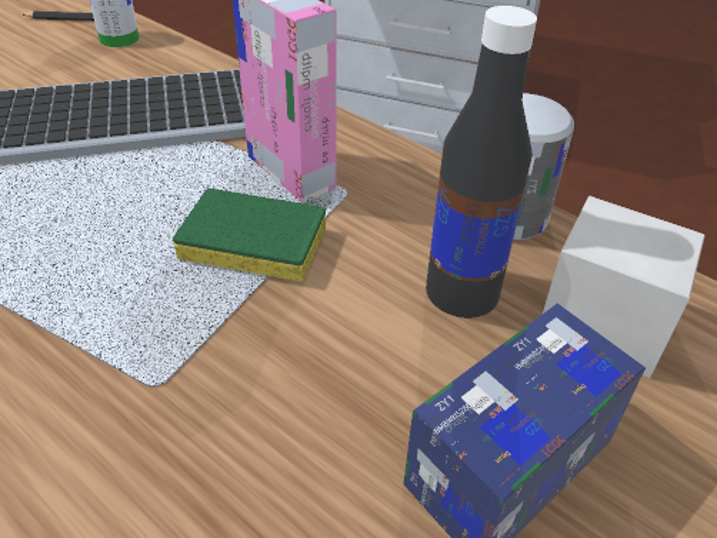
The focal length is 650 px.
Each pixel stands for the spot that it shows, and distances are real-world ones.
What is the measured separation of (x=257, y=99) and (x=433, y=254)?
0.222 meters

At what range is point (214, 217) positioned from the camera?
546 mm

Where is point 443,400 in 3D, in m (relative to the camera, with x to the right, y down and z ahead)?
(0.047, 0.070, 0.360)

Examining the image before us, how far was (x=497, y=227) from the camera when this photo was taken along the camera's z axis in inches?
17.49

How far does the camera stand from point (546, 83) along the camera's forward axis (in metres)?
2.304

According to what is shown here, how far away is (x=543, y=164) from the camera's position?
512 mm

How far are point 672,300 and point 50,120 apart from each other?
1.945 feet

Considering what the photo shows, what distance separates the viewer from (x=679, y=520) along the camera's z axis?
15.63 inches

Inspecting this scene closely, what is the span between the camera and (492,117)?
39.6cm

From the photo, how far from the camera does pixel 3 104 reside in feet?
2.236

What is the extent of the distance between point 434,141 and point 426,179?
1.331 m

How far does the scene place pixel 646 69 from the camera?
2410mm

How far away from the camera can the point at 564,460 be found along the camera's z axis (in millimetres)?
366

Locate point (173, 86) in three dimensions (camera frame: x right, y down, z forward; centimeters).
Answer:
(-20.4, -20.3, 71.8)

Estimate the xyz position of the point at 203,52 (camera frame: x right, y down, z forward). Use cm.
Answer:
(-19.6, -27.6, 81.6)

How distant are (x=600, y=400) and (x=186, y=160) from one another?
17.74 inches
